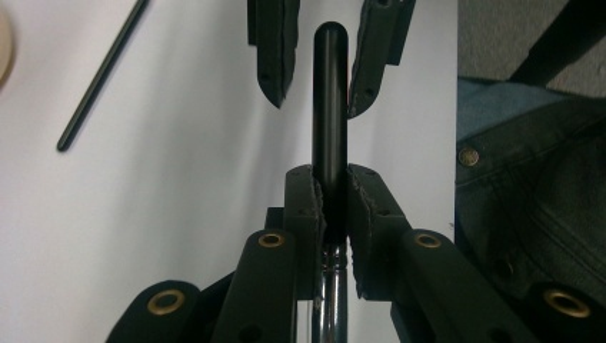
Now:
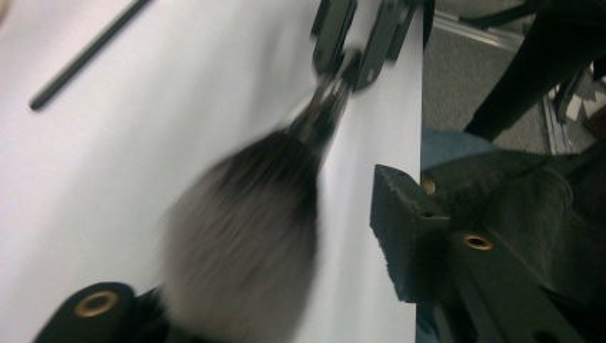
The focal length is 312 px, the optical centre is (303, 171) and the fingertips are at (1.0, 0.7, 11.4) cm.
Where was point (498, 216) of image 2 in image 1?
[553, 190]
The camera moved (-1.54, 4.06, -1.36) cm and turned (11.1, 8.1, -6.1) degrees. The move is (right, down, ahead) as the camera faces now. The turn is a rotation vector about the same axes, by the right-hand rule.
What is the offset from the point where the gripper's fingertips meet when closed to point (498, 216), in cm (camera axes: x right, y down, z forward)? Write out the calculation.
Match in image 1: (553, 190)
Lens distortion: small
Without the rotation = (553, 190) rotated by (-11.1, -8.1, 6.1) degrees = (489, 270)
Parallax in y = 270 - 216 = 54 px
Pixels from centre = 270 - 171 = 99 px
Depth = (focal length * move down - pixels from centre * move ahead) / parallax = (312 * 4.06 - 99 * (-1.36)) / 54 = (1266.72 - (-134.64)) / 54 = 1401.36 / 54 = 26.0 cm
Right of the camera ~ 16.5 cm
Down from the camera ~ 3.8 cm
From the fingertips = (right, down, depth) - fingertips = (16.5, 3.8, 26.0) - (1.0, 0.7, 11.4) = (15.5, 3.1, 14.6) cm
Is that point where the fingertips would close? no
